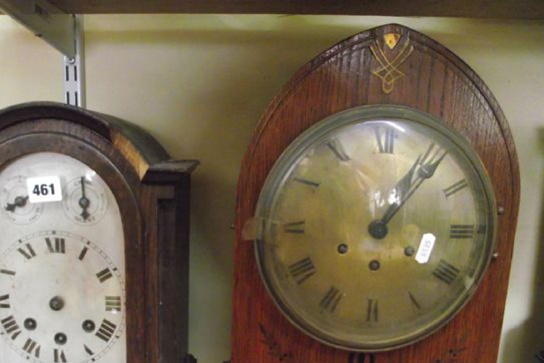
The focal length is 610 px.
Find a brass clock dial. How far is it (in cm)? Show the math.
Location: (374, 228)
Edge pixels: (301, 329), (447, 126)
Apparent size = √((447 - 301)² + (329 - 126)²) = 250 px
Real size ≈ 22.3 cm
Distance from the camera = focal length × real size / apparent size = 610 × 22.3 / 250 = 54.4 cm
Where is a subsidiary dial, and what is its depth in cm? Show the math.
Location: (85, 200)
Edge pixels: (85, 224), (86, 175)
Apparent size = √((86 - 85)² + (224 - 175)²) = 49 px
Real size ≈ 4.6 cm
Distance from the camera = focal length × real size / apparent size = 610 × 4.6 / 49 = 57.3 cm
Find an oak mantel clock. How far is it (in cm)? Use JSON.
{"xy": [373, 258], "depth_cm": 54.9}
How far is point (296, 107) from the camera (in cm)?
55.3
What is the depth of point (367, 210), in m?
0.541
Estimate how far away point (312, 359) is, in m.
0.584
